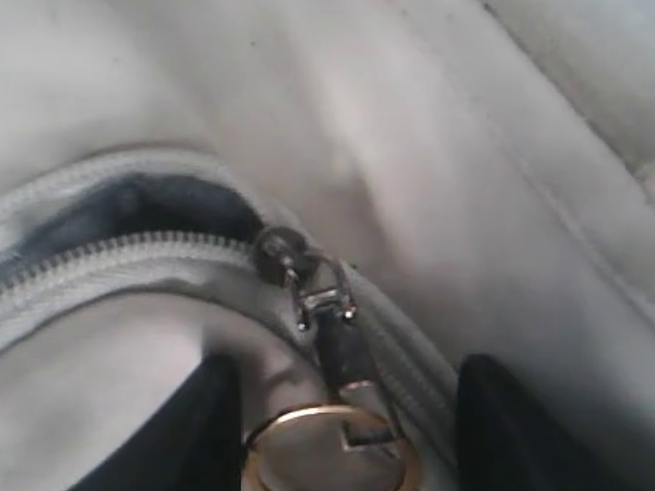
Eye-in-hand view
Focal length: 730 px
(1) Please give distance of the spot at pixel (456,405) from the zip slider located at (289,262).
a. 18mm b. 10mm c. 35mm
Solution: c
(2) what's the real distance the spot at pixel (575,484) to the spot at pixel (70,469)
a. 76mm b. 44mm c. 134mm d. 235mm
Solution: a
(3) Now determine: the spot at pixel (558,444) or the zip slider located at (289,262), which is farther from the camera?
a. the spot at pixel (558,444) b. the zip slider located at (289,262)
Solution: b
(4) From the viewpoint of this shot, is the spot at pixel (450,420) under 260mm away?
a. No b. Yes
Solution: b
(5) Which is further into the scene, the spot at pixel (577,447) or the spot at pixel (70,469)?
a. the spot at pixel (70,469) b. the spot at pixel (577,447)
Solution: a
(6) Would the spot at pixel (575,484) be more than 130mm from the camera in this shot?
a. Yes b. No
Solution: b
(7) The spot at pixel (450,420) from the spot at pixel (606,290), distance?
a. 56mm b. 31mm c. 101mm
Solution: b
